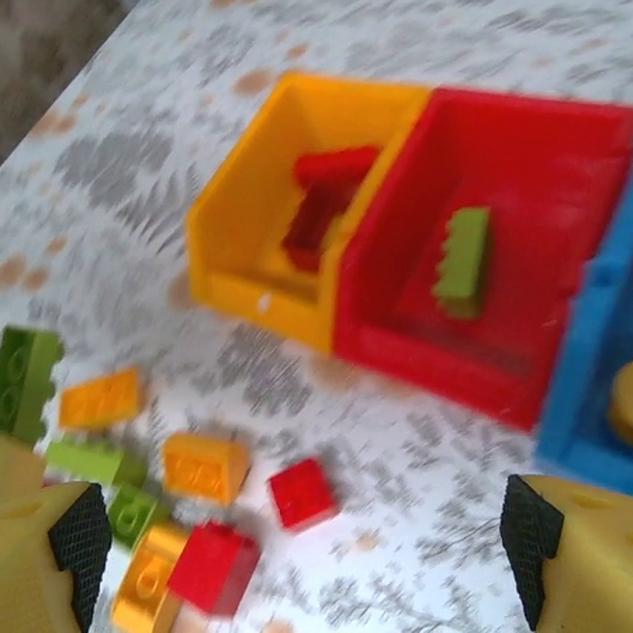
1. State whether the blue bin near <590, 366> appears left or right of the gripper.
Right, I think.
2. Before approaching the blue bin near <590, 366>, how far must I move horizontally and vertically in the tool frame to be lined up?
In the end effector's frame, pointing the fingers straight at the blue bin near <590, 366> calls for a shift of 11 centimetres to the right and 4 centimetres down.
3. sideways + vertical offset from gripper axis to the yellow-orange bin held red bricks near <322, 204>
In the gripper frame, pointing the fingers straight at the yellow-orange bin held red bricks near <322, 204> calls for a shift of 2 centimetres to the right and 4 centimetres down.
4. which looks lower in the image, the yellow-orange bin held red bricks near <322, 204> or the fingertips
The fingertips are lower in the image.
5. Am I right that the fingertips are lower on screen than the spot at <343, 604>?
No.
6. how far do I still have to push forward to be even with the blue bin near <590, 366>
Roughly 11 centimetres.
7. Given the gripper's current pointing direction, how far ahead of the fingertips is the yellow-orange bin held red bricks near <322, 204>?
33 centimetres in the pointing direction.
